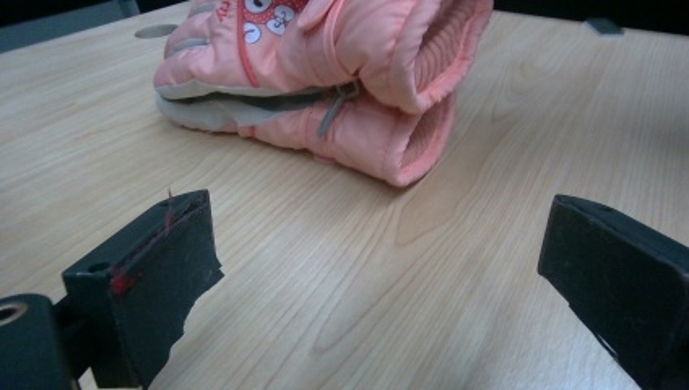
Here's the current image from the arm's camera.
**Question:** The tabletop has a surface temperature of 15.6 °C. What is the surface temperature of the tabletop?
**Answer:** It is 15.6 °C.

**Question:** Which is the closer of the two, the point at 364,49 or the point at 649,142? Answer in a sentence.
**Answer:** Depth-wise, of the point at 364,49 and the point at 649,142, the nearer is the point at 364,49.

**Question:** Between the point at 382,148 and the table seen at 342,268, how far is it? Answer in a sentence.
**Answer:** The actual distance between the table seen at 342,268 and the point at 382,148 is close to 62 millimeters.

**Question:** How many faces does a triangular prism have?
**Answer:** A triangular prism has five faces.

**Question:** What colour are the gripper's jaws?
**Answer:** They are black.

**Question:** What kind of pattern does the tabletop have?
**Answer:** It has a wood-grain pattern.

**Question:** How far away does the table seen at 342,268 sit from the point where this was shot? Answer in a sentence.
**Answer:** Looking through the camera, the table seen at 342,268 is about 150 millimeters away.

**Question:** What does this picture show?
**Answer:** A pair of padded gloves lies on a wood-grain table, seen between the two dark jaws of a gripper.

